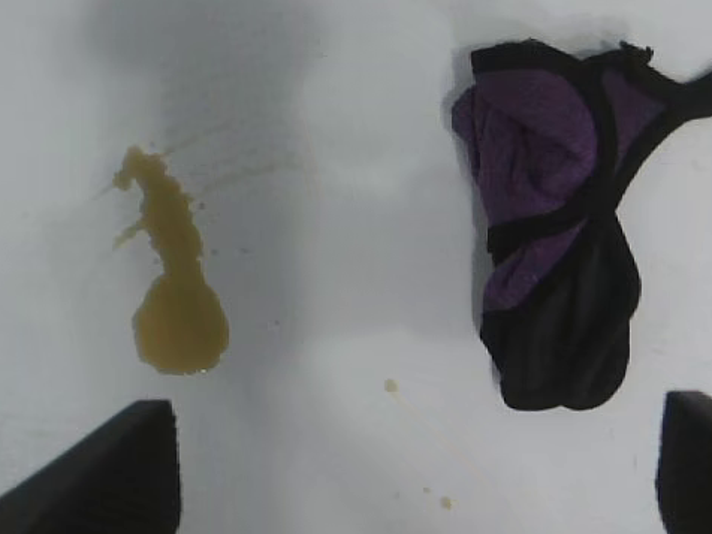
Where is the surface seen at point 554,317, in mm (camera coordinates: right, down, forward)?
(67, 17, 255)

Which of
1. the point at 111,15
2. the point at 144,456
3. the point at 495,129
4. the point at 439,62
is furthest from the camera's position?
the point at 111,15

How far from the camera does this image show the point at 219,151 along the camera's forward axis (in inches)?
12.54

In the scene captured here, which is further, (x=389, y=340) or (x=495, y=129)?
(x=389, y=340)

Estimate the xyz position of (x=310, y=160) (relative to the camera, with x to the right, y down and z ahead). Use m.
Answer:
(-0.018, -0.042, 0.306)

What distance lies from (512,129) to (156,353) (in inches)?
7.09

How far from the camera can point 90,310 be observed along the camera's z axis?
0.342 meters

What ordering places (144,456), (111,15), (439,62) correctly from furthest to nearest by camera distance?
(111,15) > (439,62) > (144,456)

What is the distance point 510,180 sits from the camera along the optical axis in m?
0.246

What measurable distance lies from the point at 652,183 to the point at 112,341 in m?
0.230

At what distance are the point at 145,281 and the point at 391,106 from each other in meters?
0.129

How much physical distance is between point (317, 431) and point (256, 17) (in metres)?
0.168

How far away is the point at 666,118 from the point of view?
25.4 cm

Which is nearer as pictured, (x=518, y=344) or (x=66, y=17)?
(x=518, y=344)

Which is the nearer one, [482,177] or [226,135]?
[482,177]

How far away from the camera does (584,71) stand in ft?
0.792

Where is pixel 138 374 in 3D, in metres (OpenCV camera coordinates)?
(-0.092, 0.046, 0.336)

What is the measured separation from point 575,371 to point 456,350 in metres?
0.050

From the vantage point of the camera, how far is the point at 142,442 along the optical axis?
0.356 ft

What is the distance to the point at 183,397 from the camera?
33.0 cm

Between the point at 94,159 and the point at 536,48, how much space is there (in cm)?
19.4

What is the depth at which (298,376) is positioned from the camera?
1.027ft

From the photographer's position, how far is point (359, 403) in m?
0.305
